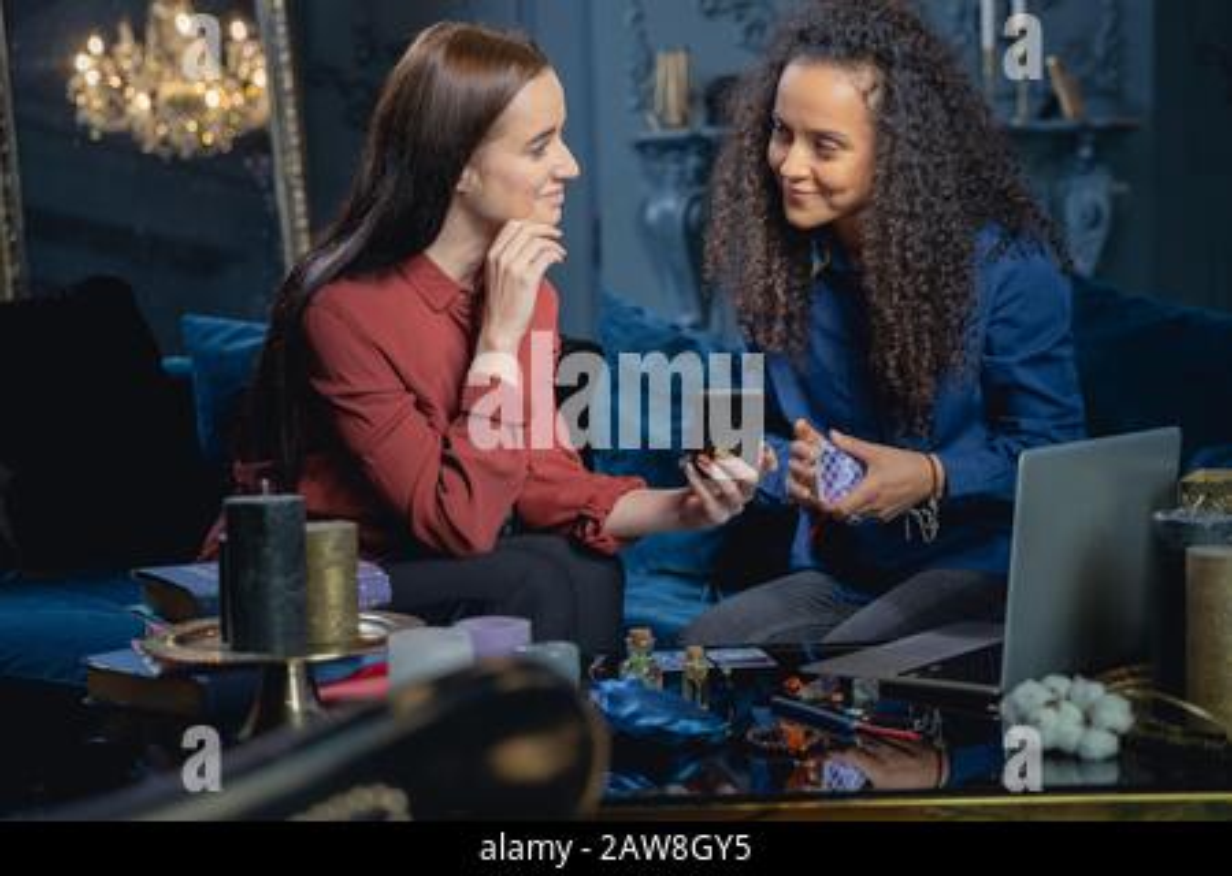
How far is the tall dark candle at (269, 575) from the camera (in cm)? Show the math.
Edge pixels: (263, 494), (266, 655)
Real span parallel to the image plane: about 13.7 cm
Apparent span = sqrt((266 - 263)^2 + (655 - 494)^2) = 161 px
Focal length: about 1900 px
Distance from the camera = focal length * real span / apparent span = 1900 * 13.7 / 161 = 161.7 cm
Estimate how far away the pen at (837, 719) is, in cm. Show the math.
Edge pixels: (770, 702), (918, 741)
Real span parallel to the image plane: about 14.7 cm
Apparent span = sqrt((918 - 770)^2 + (741 - 702)^2) = 153 px
Distance from the camera = focal length * real span / apparent span = 1900 * 14.7 / 153 = 182.5 cm
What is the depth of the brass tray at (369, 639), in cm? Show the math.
Edge pixels: (140, 637), (422, 625)
Real span parallel to the image plane: about 25.1 cm
Apparent span = sqrt((422 - 140)^2 + (637 - 625)^2) = 282 px
Distance from the camera = focal length * real span / apparent span = 1900 * 25.1 / 282 = 169.1 cm
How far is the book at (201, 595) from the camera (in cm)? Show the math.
Edge pixels: (140, 595), (389, 579)
Real span parallel to the image plane: about 25.0 cm
Apparent span = sqrt((389 - 140)^2 + (595 - 579)^2) = 250 px
Distance from the camera = focal length * real span / apparent span = 1900 * 25.0 / 250 = 190.0 cm
